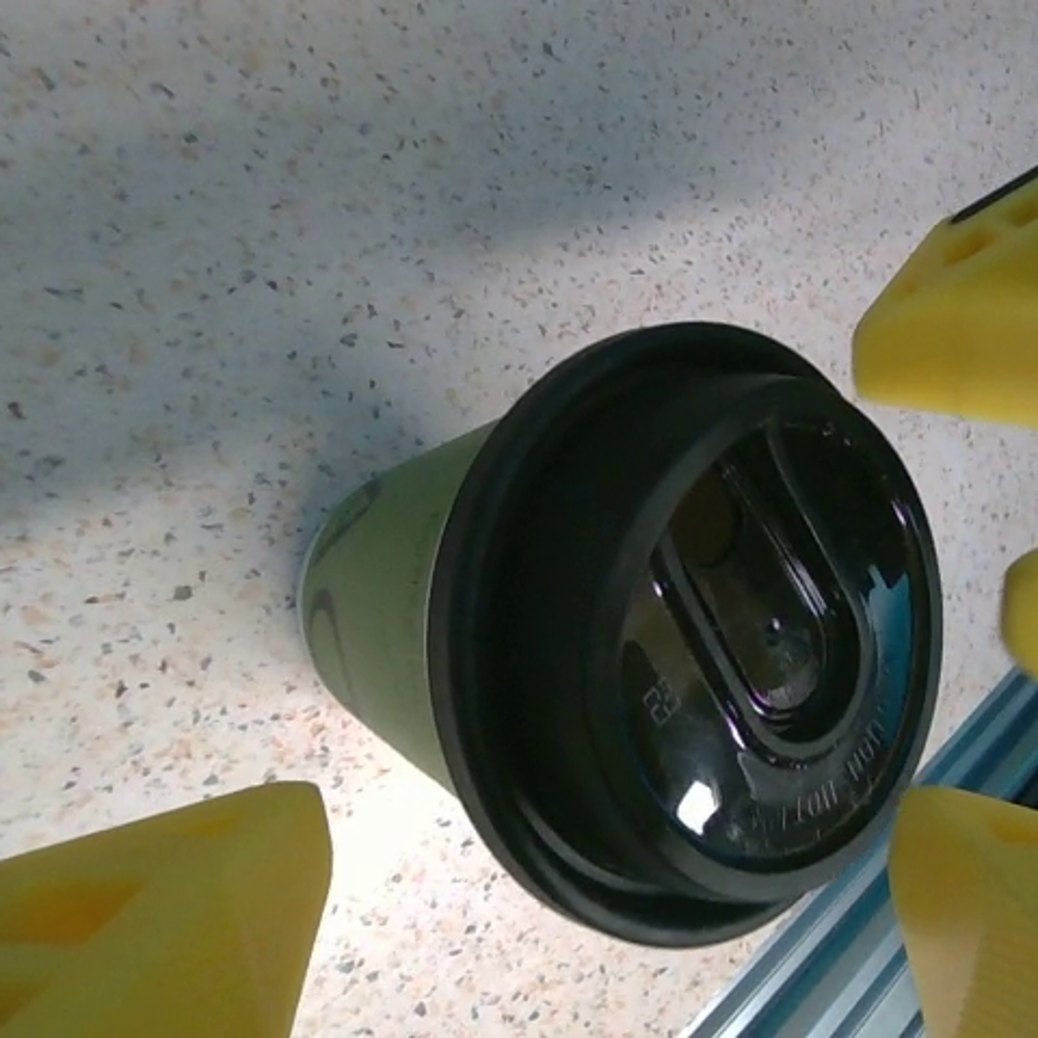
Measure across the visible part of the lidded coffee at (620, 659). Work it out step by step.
True span ≈ 7.7 cm
Endpoints: (467, 810), (866, 420)
Span in the image = sqrt((866 - 467)^2 + (810 - 420)^2) = 558 px
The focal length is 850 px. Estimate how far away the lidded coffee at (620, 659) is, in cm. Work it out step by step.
Distance = focal length * true span / span in the image = 850 * 7.7 / 558 = 11.7 cm
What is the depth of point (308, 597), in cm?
18.2
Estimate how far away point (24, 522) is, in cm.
16.6
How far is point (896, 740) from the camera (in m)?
0.130
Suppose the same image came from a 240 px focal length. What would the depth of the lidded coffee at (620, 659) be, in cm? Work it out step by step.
Distance = focal length * true span / span in the image = 240 * 7.7 / 558 = 3.3 cm
